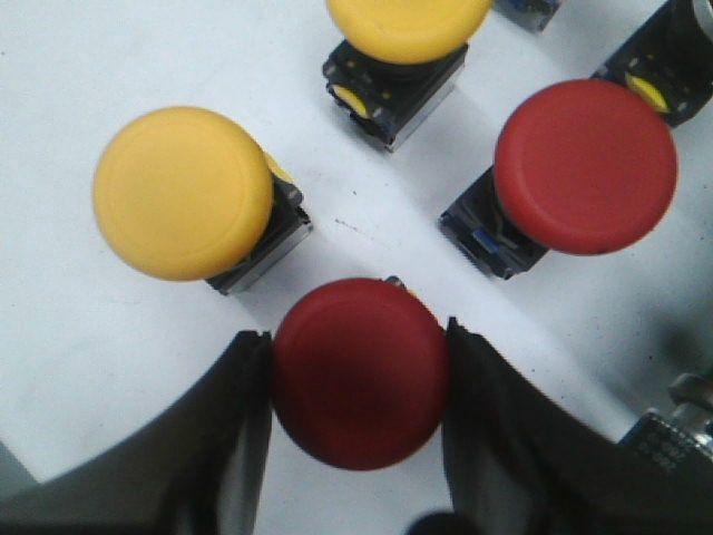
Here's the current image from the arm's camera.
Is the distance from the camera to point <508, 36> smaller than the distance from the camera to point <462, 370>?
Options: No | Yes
No
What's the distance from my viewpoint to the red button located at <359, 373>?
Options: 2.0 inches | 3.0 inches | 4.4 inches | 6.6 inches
4.4 inches
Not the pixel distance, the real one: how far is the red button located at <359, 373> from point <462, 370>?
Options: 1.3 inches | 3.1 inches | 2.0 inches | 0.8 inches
0.8 inches
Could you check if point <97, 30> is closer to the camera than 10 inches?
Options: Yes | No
Yes
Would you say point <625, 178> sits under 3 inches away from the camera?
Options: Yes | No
No
